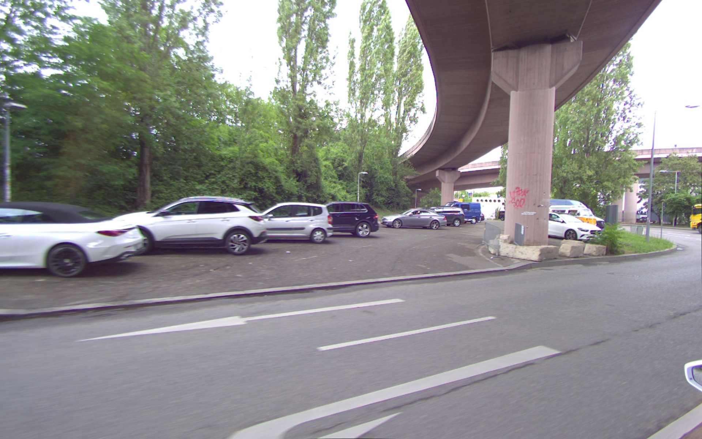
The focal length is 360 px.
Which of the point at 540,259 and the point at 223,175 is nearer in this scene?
the point at 540,259

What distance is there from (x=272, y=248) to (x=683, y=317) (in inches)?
388

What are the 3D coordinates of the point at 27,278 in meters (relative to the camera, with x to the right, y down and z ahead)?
(-6.26, 1.04, 6.91)

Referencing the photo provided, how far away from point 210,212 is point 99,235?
10.4 feet

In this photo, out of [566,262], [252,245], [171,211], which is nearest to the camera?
[171,211]

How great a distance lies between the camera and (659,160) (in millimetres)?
59800

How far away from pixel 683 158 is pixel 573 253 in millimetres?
61159

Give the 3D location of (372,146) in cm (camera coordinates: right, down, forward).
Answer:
(182, -720, 3588)

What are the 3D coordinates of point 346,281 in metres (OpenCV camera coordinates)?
(-0.17, 1.31, 8.32)

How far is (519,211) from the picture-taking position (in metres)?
17.4

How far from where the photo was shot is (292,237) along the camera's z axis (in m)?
14.6

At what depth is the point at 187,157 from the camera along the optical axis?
24693 mm

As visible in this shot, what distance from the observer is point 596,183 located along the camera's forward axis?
152 ft

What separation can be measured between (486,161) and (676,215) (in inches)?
1306

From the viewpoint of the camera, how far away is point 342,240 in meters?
14.4

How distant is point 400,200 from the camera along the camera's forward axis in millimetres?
48458

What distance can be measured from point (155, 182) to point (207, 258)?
12976 millimetres

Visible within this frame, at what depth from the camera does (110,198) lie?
1775cm

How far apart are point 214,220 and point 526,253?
1034 centimetres

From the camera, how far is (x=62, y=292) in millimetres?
6321

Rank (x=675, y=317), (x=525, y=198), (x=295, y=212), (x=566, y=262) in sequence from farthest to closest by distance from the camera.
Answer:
(x=525, y=198) > (x=295, y=212) > (x=566, y=262) > (x=675, y=317)

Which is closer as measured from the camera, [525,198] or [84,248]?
[84,248]
